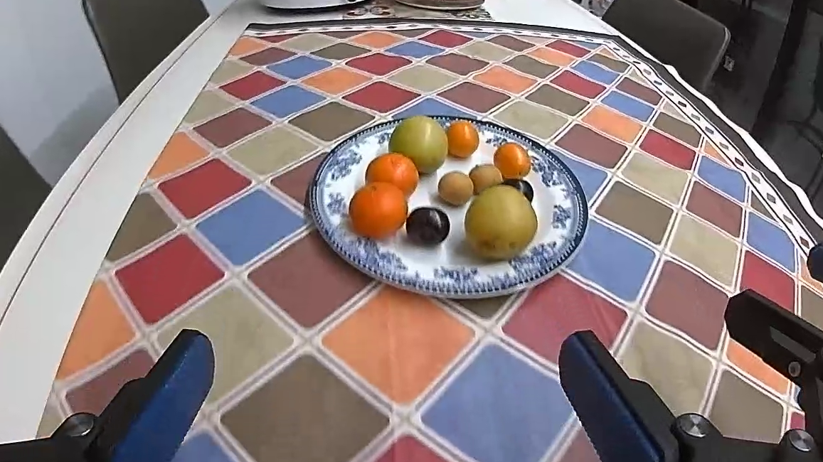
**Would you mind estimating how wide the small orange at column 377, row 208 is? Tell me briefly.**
4.0 cm

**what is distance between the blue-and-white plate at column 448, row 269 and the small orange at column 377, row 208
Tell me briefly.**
Roughly 6.2 cm in a straight line.

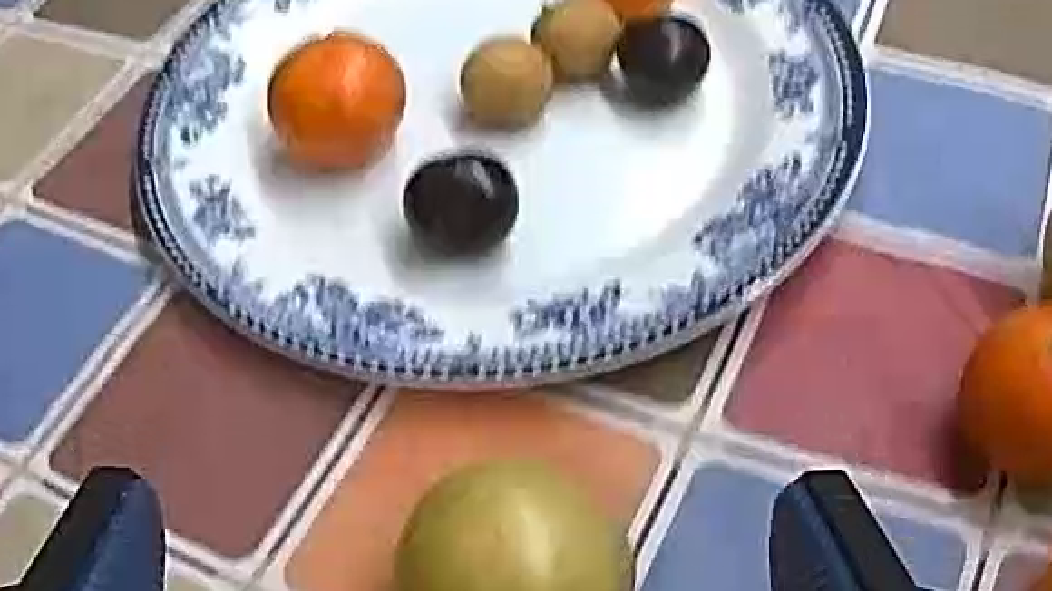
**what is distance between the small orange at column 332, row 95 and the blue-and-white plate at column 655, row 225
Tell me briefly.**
Roughly 9.6 cm in a straight line.

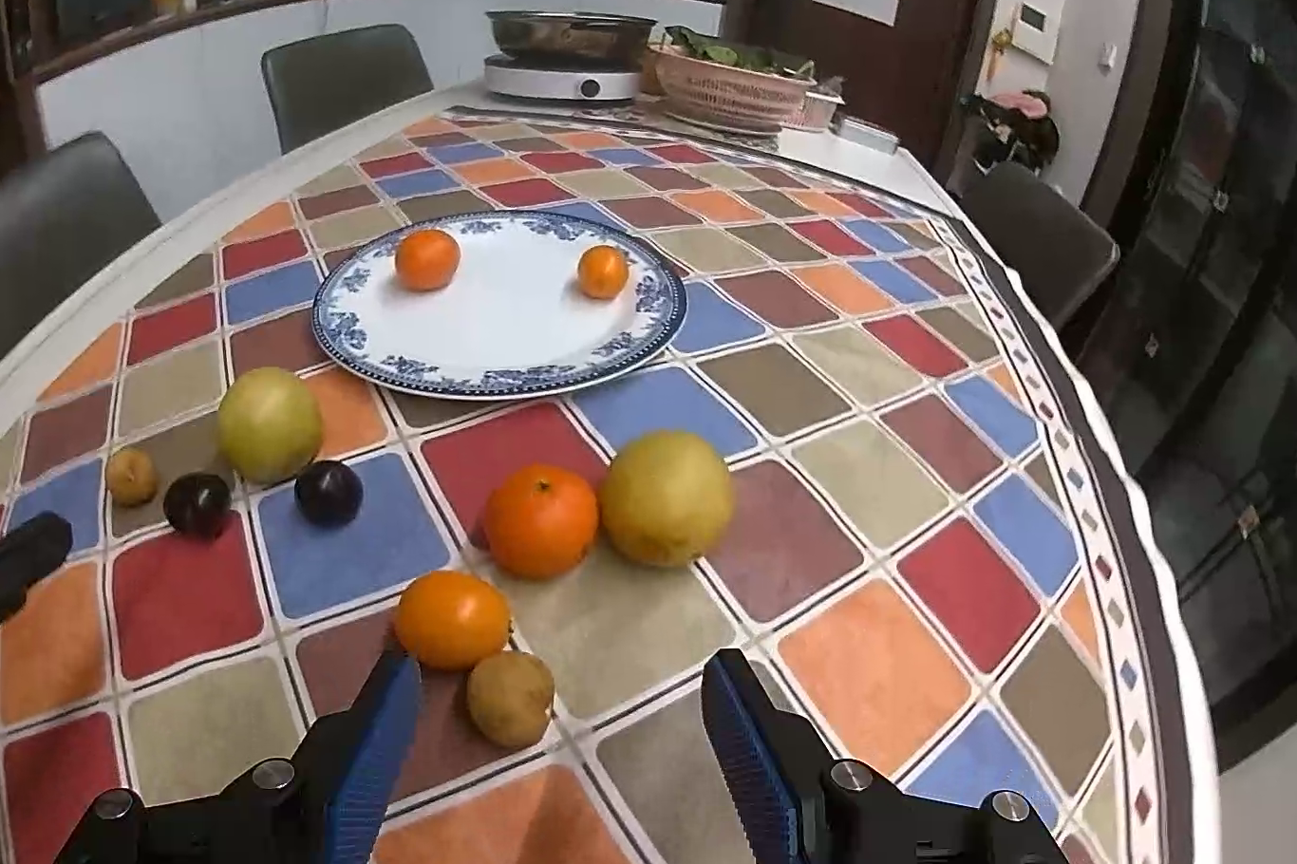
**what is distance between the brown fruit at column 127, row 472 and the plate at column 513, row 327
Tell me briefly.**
Roughly 21.3 cm in a straight line.

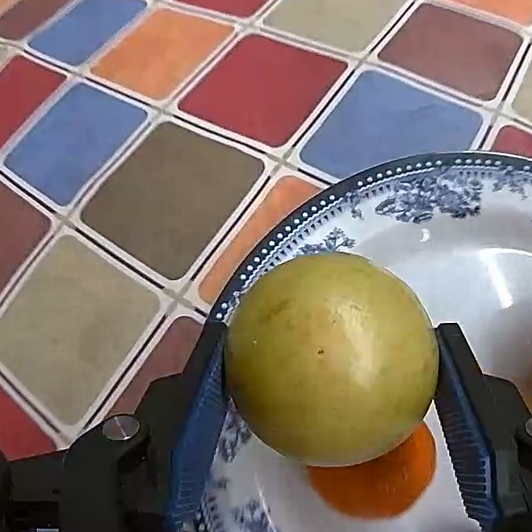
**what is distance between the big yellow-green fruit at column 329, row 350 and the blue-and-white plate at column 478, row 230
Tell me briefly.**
Roughly 12.5 cm in a straight line.

